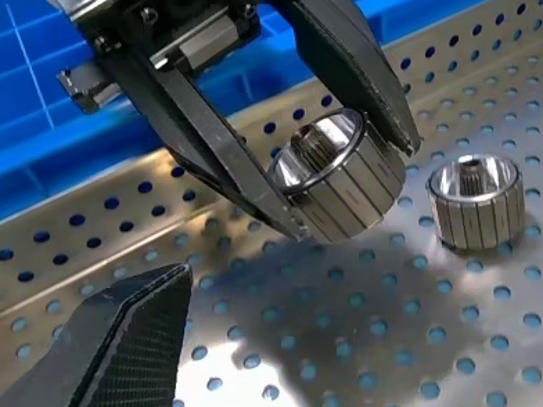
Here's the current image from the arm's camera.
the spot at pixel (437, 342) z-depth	190 millimetres
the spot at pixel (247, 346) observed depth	206 millimetres
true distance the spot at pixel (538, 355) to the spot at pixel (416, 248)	63 millimetres
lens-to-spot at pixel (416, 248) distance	221 millimetres
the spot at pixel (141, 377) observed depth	77 millimetres
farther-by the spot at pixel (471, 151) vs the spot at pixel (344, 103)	71 millimetres
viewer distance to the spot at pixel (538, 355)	178 millimetres
